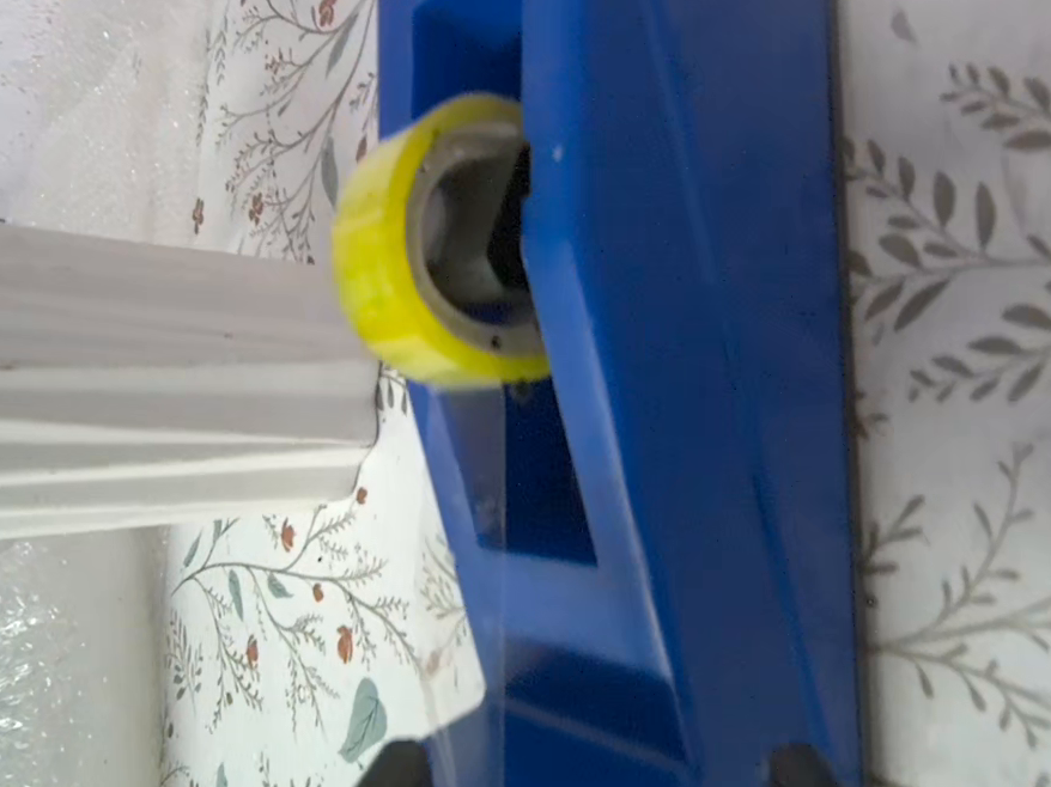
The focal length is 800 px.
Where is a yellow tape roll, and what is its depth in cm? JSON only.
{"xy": [404, 252], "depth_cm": 11.1}
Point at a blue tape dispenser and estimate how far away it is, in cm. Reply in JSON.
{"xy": [675, 279], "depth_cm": 11.4}
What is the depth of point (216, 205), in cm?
38.8
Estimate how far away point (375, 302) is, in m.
0.116
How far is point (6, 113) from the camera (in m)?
0.635
